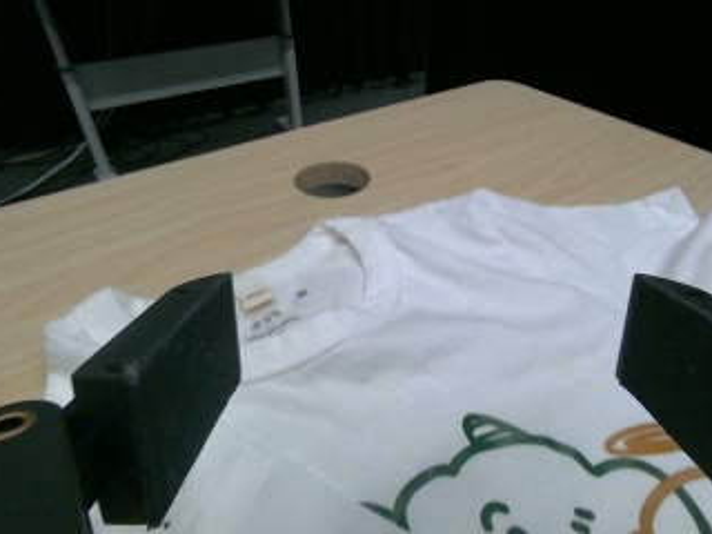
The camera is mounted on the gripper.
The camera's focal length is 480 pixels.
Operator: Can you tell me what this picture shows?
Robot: A white T-shirt with a green and orange cartoon drawing lies on a light wooden table, with two black gripper jaws at the sides of the view.
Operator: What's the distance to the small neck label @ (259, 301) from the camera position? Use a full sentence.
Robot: The distance between the lens and the small neck label @ (259, 301) is 8.8 inches.
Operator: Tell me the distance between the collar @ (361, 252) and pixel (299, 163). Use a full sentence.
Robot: The direct distance between the collar @ (361, 252) and pixel (299, 163) works out to 4.8 inches.
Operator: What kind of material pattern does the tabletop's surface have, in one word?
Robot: Woodgrain
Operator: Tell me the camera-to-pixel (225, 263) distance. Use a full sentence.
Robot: The camera sees pixel (225, 263) at a depth of 9.9 inches.
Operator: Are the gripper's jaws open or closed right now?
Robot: They are open.
